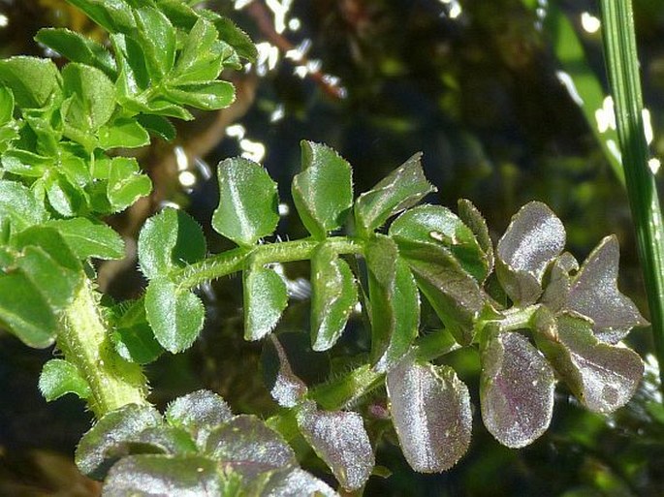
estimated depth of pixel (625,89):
8.0 in
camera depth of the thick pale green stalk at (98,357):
7.0 in
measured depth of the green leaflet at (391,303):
6.1 in
